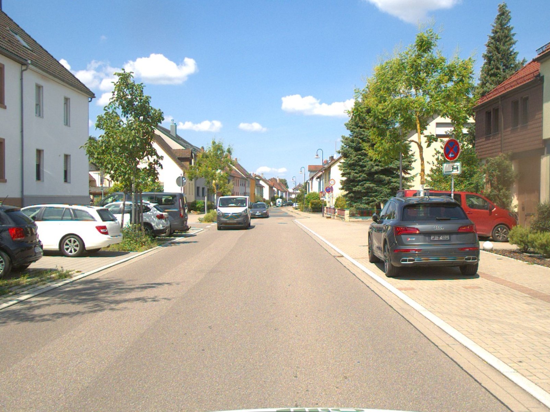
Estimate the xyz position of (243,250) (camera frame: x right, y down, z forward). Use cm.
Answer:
(-102, 139, 1818)

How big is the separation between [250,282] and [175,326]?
3963 mm

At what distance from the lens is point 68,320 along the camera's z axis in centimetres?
747

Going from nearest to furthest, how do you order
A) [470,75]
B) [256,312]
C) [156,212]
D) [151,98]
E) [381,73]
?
[256,312], [470,75], [381,73], [151,98], [156,212]

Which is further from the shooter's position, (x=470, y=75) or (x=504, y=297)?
(x=470, y=75)

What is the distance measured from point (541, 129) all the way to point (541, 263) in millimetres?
9914

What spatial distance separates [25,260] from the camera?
11340mm

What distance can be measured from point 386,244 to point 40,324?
721cm

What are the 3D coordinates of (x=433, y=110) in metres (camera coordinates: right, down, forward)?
(4.26, -2.46, 14.79)

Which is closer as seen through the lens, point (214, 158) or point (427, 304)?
point (427, 304)

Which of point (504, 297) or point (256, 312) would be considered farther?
point (504, 297)

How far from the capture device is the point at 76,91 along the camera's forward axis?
32.3 m

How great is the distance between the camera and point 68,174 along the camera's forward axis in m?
31.8

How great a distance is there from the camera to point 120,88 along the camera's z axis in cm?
1886

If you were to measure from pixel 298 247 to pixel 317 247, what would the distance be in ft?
2.13

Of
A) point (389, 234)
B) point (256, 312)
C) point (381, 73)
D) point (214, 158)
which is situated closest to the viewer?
point (256, 312)

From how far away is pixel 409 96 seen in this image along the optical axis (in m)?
14.8

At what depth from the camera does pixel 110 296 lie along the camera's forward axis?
9328 millimetres

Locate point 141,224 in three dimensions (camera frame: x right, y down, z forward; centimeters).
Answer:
(-475, 62, 1999)

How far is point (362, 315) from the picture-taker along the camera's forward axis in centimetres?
764

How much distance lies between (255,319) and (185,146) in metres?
71.3

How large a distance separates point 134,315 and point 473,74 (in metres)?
12.8

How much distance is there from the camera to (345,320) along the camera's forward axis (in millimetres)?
7276
